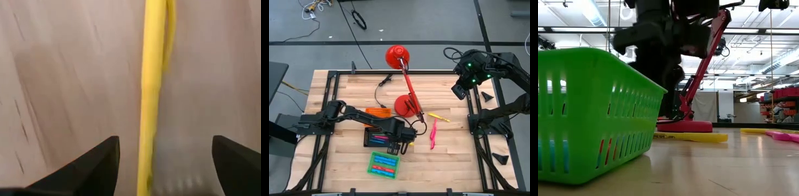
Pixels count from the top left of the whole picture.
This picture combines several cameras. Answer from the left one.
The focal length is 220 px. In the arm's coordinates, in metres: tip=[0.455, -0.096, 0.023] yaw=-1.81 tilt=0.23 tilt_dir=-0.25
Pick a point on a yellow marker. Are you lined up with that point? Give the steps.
Yellow marker: at (152, 88)
Going straight down, the gripper lands at: (164, 135)
Error right in the picture ~ -0.007 m
Error up in the picture ~ 0.029 m
Picture right, in the arm's axes = (cos(yaw), sin(yaw)) = (cos(-1.81), sin(-1.81)) = (-0.237, -0.972)
Picture up, in the arm's axes = (-sin(yaw), cos(yaw)) = (0.972, -0.237)
Move = error right * picture right + error up * picture up = -0.007 * (-0.237, -0.972) + 0.029 * (0.972, -0.237) = (0.030, 0.000) m
New position = tip + move = (0.455, -0.096) + (0.030, 0.000) = (0.485, -0.096) m
Distance to move = sqrt(0.030**2 + 0.000**2) = 0.030 m
Lined up (within 0.02 m)? 0.030 >= 0.02, so no
